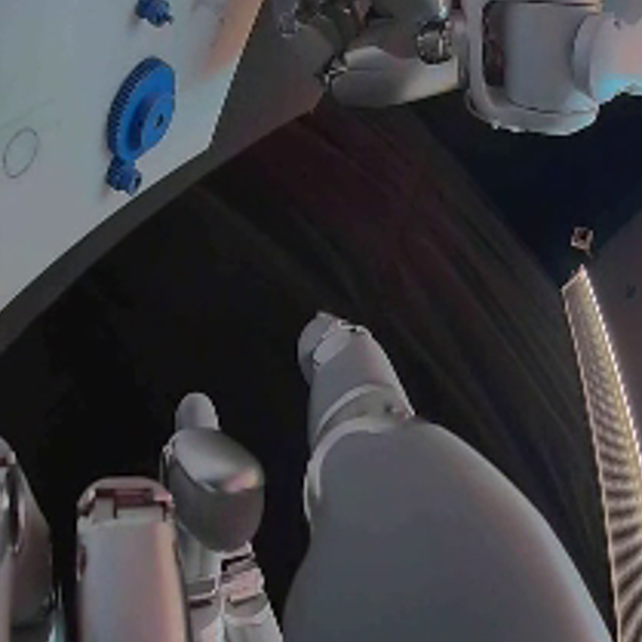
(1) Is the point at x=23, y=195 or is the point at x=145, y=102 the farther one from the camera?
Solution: point at x=145, y=102
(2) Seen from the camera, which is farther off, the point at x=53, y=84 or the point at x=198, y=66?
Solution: point at x=198, y=66
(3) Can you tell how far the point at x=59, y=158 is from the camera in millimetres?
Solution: 219
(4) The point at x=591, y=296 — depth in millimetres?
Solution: 2902
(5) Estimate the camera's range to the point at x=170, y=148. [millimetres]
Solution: 361
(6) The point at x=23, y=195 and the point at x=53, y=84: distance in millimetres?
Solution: 52
